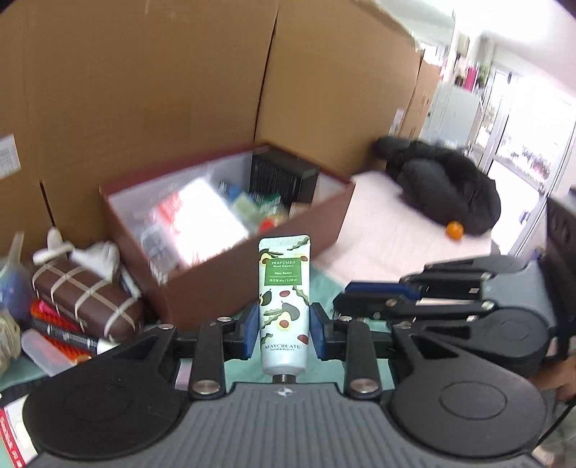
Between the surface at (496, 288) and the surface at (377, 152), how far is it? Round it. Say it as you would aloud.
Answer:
sixty-seven centimetres
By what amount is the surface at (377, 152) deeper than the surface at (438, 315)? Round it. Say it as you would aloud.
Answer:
fifty-eight centimetres
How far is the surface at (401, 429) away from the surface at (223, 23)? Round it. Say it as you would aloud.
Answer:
forty centimetres
